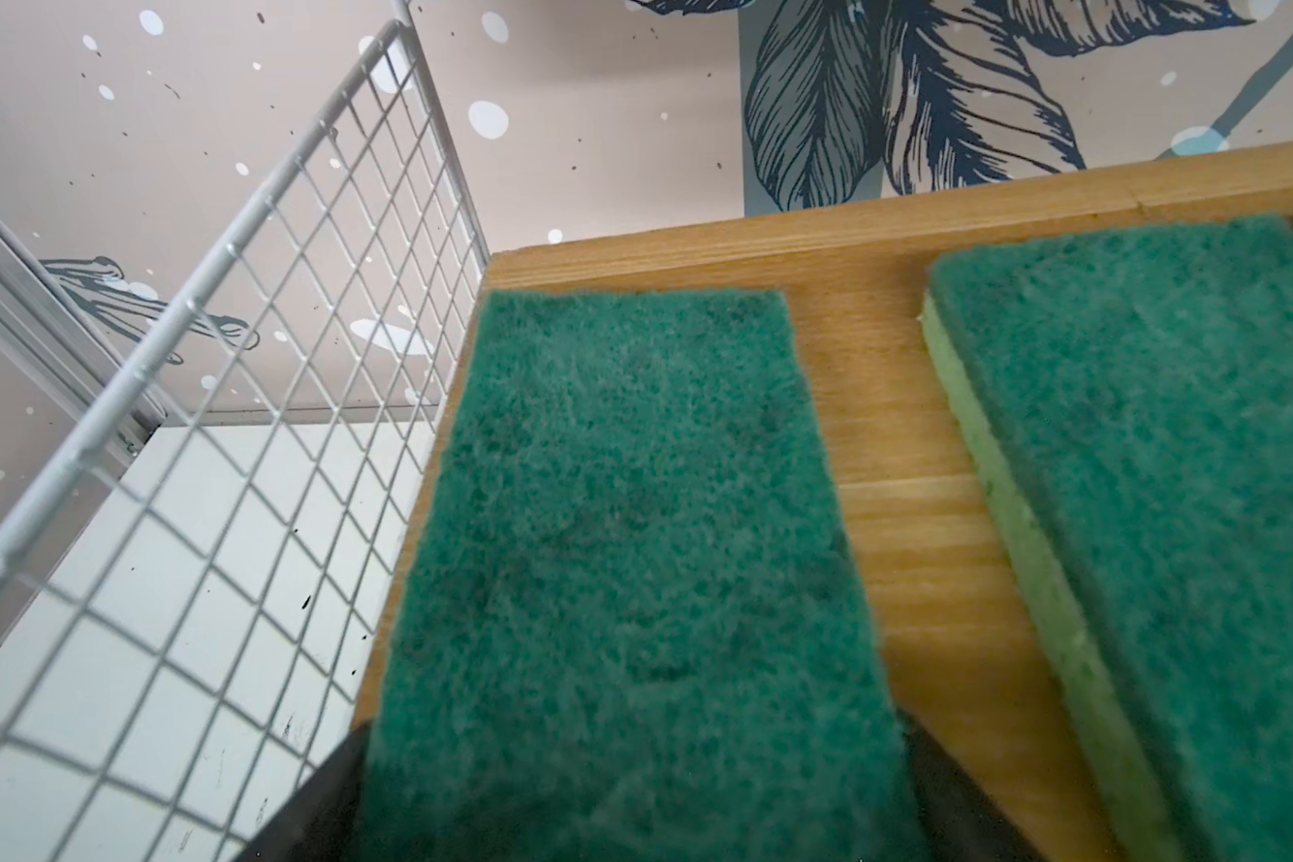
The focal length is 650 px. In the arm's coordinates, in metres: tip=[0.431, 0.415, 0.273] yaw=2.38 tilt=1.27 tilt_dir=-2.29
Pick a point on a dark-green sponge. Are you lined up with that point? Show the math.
Dark-green sponge: at (640, 761)
Going straight down, the gripper lands at: (627, 743)
Gap right in the image ~ 0.003 m
Gap up in the image ~ -0.006 m
Image right, in the arm's axes = (cos(yaw), sin(yaw)) = (cos(2.38), sin(2.38)) = (-0.724, 0.690)
Image up, in the arm's axes = (-sin(yaw), cos(yaw)) = (-0.690, -0.724)
Move = gap right * image right + gap up * image up = 0.003 * (-0.724, 0.690) + (-0.006) * (-0.690, -0.724) = (0.002, 0.006) m
Target = tip + move = (0.431, 0.415) + (0.002, 0.006) = (0.433, 0.421) m
Length of the move = sqrt(0.002**2 + 0.006**2) = 0.006 m
Lined up (within 0.02 m)? 0.006 < 0.02, so yes
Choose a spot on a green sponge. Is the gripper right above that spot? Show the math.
Green sponge: at (1286, 539)
Going straight down, the gripper lands at: (627, 743)
Gap right in the image ~ 0.095 m
Gap up in the image ~ 0.016 m
Image right, in the arm's axes = (cos(yaw), sin(yaw)) = (cos(2.38), sin(2.38)) = (-0.724, 0.690)
Image up, in the arm's axes = (-sin(yaw), cos(yaw)) = (-0.690, -0.724)
Move = gap right * image right + gap up * image up = 0.095 * (-0.724, 0.690) + 0.016 * (-0.690, -0.724) = (-0.080, 0.054) m
Target = tip + move = (0.431, 0.415) + (-0.080, 0.054) = (0.351, 0.469) m
Length of the move = sqrt((-0.080)**2 + 0.054**2) = 0.097 m
Lined up (within 0.02 m)? 0.097 >= 0.02, so no
